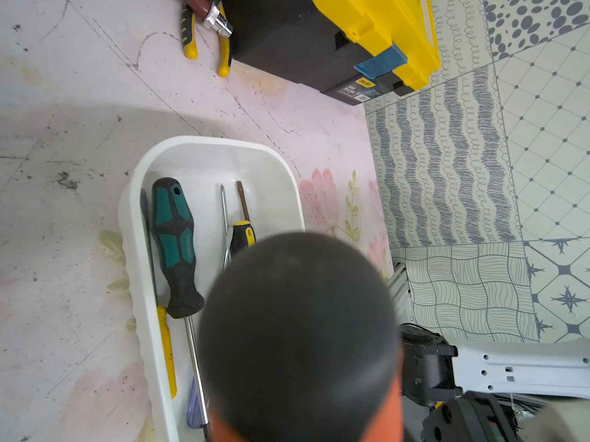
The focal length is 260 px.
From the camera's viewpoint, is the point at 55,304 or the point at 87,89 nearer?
the point at 55,304

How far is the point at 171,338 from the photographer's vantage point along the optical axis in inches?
9.44

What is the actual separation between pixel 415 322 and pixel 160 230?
2.390ft

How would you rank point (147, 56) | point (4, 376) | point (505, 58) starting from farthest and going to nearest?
point (505, 58) > point (147, 56) > point (4, 376)

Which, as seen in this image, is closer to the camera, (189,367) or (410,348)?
(189,367)

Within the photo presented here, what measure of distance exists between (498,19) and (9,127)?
75.3 cm

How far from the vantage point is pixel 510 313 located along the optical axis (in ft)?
1.900

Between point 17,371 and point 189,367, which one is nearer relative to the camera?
point 17,371

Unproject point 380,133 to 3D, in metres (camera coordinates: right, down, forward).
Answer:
(0.236, -0.225, 0.695)

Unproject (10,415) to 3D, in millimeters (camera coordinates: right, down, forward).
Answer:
(-169, 109, 168)

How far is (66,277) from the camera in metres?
0.192

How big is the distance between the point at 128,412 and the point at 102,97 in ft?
0.768

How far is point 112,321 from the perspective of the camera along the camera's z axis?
21.0cm

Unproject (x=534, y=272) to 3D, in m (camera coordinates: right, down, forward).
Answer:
(0.514, 0.104, 0.535)

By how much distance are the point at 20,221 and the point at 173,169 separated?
0.105m

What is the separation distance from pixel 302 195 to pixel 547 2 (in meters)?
0.573

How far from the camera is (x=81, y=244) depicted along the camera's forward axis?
20.0 cm

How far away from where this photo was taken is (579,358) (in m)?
0.310

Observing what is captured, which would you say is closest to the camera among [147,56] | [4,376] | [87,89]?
[4,376]

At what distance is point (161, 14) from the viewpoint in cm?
26.1

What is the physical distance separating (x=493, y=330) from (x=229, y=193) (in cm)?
69.1

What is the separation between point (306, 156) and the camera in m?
0.423

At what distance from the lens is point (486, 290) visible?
0.602 meters
